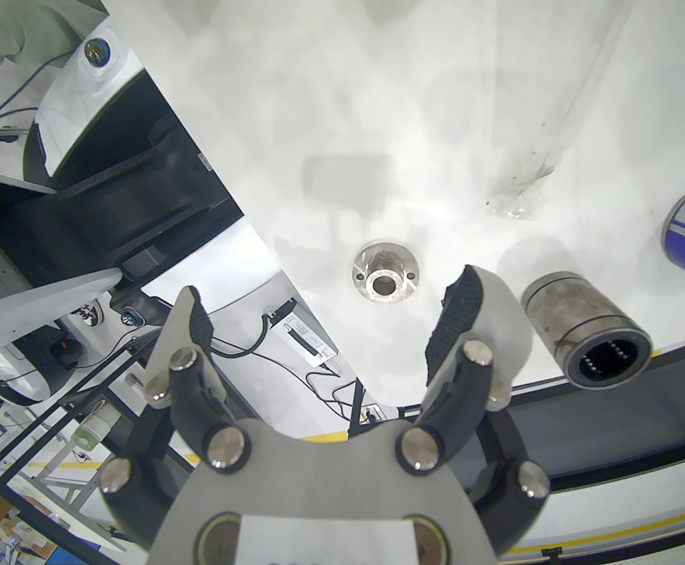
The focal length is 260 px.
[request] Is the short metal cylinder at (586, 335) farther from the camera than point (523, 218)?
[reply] no
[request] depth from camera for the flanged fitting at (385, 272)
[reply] about 20.2 cm
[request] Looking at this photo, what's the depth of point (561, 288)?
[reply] about 17.4 cm
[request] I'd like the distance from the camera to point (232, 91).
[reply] about 18.5 cm
